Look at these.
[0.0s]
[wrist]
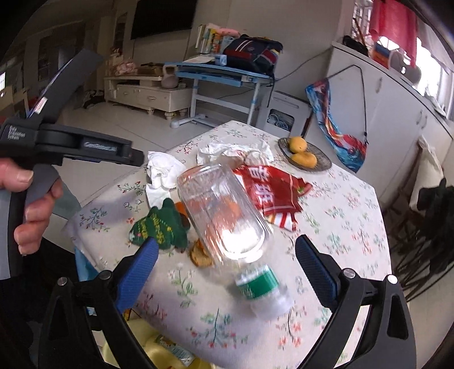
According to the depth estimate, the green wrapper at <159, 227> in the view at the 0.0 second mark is 171 mm from the camera.
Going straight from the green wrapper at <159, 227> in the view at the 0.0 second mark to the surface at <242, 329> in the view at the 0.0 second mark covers 134 mm.
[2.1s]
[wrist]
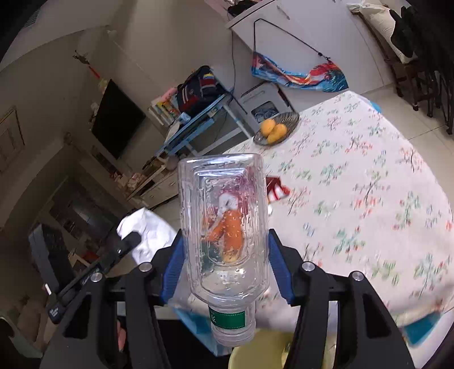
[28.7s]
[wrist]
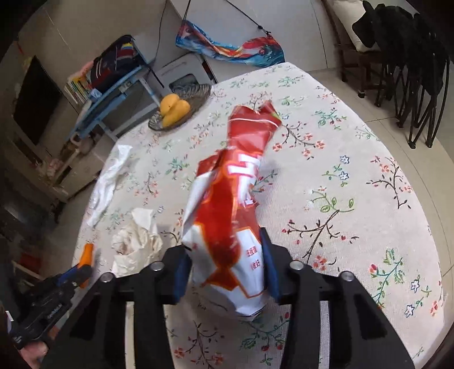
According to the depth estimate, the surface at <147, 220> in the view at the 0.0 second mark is 173 mm from the camera.
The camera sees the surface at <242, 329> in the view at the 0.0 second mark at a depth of 126 mm.
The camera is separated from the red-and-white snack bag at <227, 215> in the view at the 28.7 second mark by 83 mm.
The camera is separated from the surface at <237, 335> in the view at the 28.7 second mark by 88 mm.
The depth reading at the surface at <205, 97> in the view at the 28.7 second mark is 276 mm.
